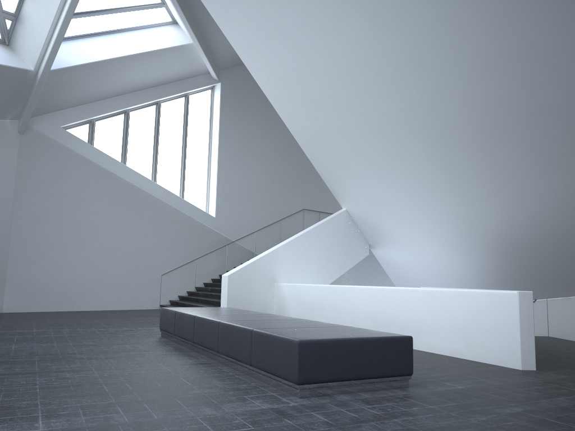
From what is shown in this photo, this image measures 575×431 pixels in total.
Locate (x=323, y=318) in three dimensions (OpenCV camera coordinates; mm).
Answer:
(848, 2413, 11661)

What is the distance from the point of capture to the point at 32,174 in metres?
15.9

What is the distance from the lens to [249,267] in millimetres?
13363

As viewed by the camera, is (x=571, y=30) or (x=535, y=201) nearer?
(x=571, y=30)

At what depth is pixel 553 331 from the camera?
11726 millimetres

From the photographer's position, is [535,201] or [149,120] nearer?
[535,201]

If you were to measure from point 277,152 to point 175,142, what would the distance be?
509 centimetres

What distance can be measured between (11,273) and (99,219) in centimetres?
325

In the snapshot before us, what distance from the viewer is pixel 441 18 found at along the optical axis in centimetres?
754

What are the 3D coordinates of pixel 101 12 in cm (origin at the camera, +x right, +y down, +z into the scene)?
(-583, -638, 1565)

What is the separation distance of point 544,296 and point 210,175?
13.8 metres

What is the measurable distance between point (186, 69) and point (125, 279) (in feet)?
27.7

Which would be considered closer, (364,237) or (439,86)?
(439,86)

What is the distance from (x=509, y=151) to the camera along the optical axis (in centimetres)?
880

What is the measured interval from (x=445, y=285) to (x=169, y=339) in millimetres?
10086

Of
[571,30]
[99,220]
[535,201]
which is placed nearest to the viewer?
[571,30]

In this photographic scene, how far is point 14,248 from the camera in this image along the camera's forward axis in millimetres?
15420

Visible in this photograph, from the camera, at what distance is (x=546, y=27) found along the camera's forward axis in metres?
6.39

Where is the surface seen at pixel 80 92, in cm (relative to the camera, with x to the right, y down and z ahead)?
(-690, -409, 1660)

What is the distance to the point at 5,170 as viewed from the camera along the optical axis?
595 inches

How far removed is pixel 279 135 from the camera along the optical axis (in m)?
23.6

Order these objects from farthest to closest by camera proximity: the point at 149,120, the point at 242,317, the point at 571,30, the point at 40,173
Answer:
the point at 149,120 → the point at 40,173 → the point at 242,317 → the point at 571,30

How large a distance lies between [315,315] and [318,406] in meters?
7.37
